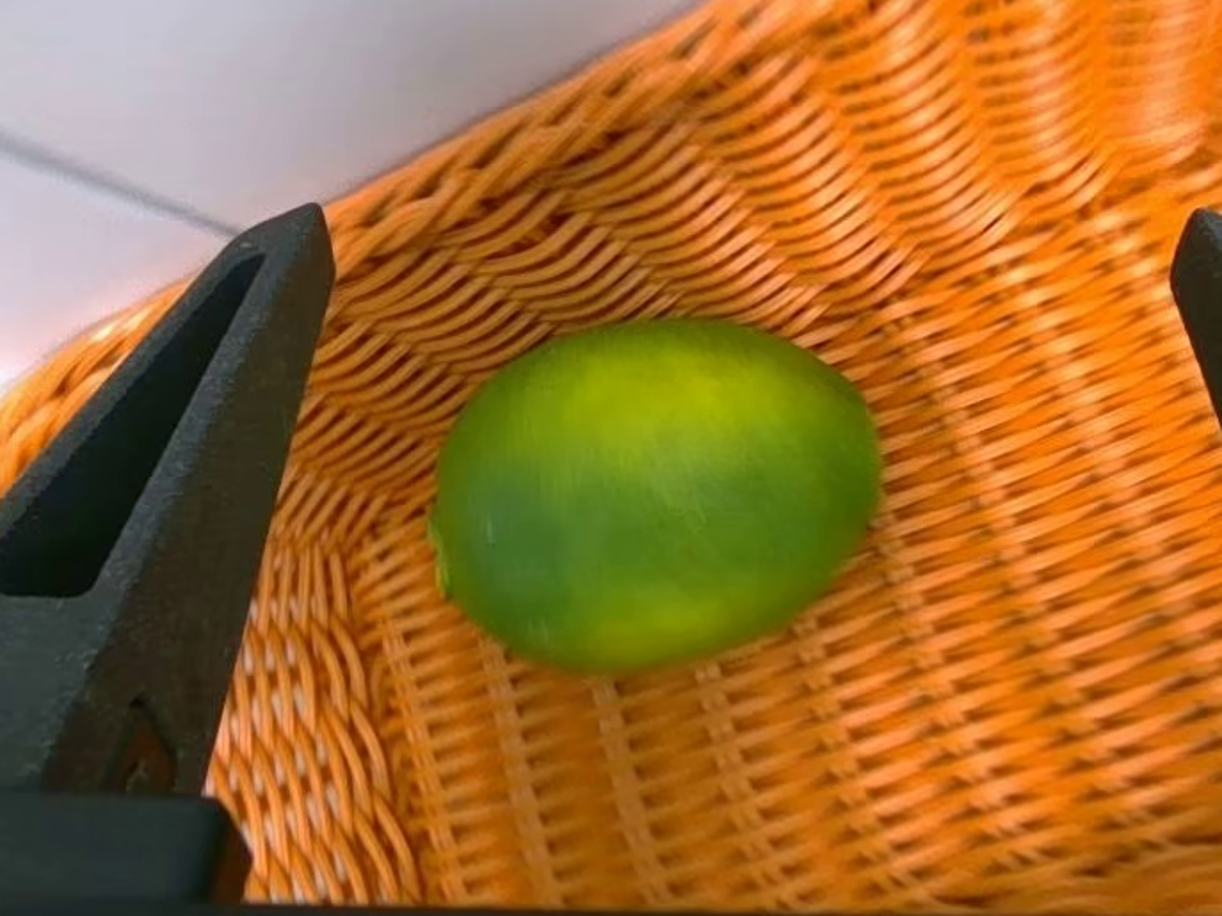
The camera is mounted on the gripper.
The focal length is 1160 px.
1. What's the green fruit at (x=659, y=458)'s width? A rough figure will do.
9 cm
